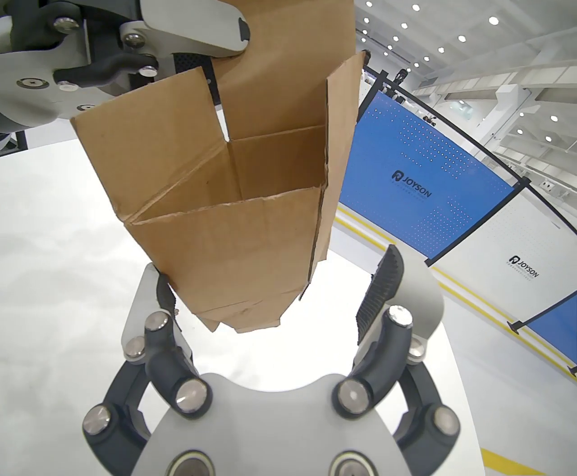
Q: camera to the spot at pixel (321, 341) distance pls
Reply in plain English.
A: About 38.0 cm.
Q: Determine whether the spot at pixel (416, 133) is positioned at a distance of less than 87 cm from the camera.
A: No
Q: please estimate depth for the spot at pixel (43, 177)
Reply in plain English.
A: It's about 35.6 cm away.
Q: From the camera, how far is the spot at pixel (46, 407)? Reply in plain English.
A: That's 18.8 cm.
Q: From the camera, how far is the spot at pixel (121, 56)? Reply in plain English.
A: 8.7 cm.
